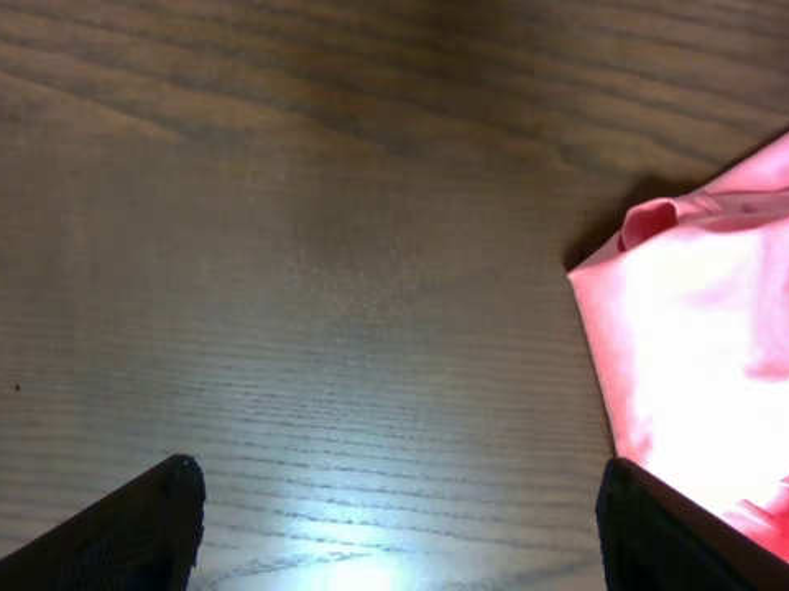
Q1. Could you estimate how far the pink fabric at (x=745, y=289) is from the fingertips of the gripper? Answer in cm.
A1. 20.6

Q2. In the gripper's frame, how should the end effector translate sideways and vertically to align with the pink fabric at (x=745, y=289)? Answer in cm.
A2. right by 15.2, then down by 2.5

